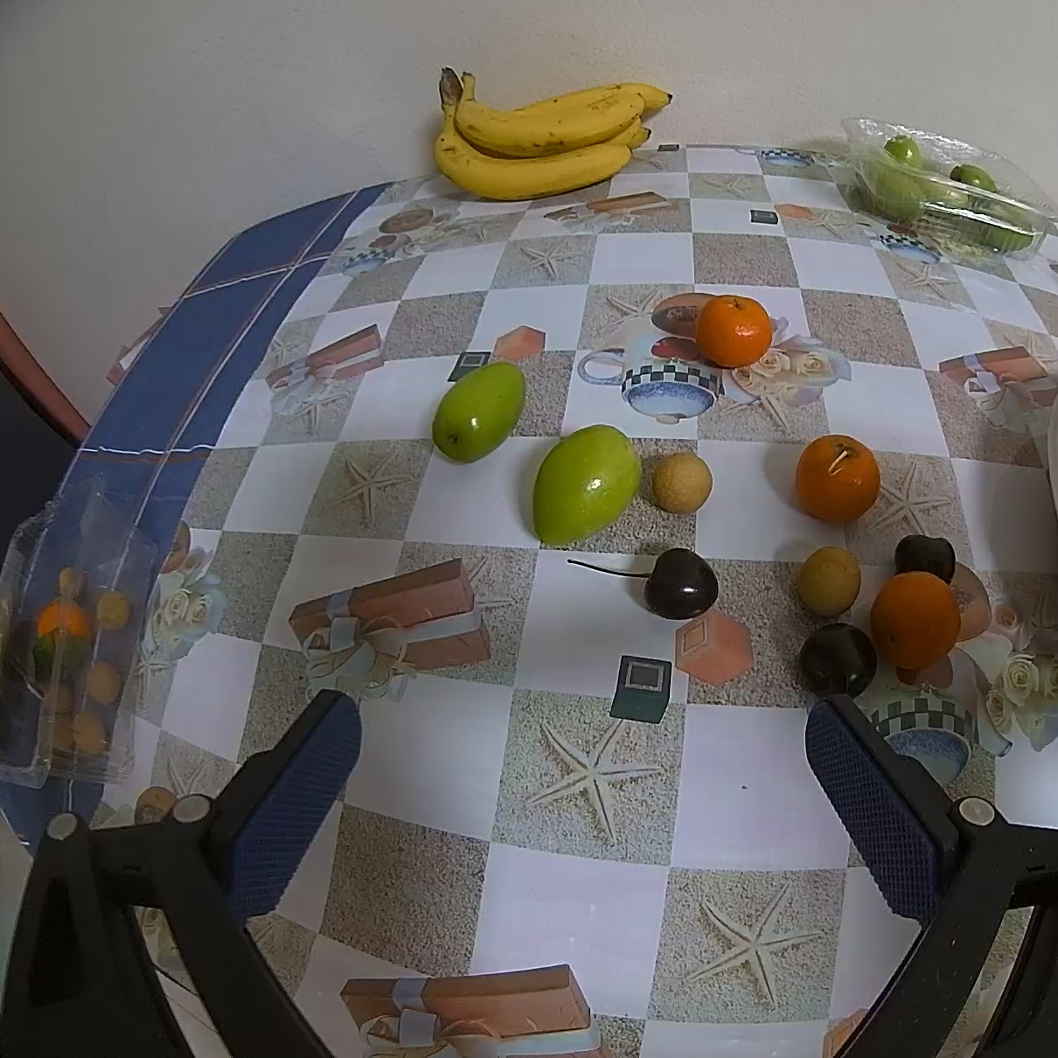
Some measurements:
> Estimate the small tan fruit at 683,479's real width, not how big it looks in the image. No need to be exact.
1 inch.
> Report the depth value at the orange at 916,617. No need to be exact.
6 inches.
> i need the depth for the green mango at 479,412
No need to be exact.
9 inches.
